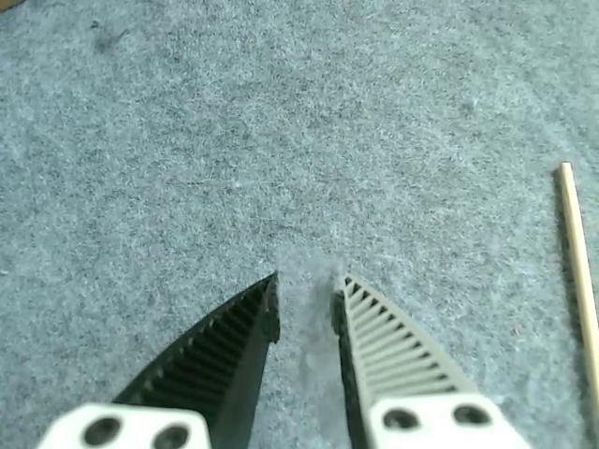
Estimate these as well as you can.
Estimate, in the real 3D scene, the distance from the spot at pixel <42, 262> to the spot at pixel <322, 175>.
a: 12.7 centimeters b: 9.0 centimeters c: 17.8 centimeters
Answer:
a
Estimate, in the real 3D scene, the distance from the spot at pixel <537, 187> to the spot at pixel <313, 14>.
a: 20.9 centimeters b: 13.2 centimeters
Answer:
b
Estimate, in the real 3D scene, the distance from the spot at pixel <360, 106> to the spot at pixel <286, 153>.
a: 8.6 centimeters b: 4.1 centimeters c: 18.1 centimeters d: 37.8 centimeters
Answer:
b
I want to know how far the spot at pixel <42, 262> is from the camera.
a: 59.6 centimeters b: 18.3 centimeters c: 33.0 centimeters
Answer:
b
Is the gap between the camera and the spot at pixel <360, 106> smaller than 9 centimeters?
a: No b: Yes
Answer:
a
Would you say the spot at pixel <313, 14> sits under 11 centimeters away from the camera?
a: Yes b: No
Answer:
b
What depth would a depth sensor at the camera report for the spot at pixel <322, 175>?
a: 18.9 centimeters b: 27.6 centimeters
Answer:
a
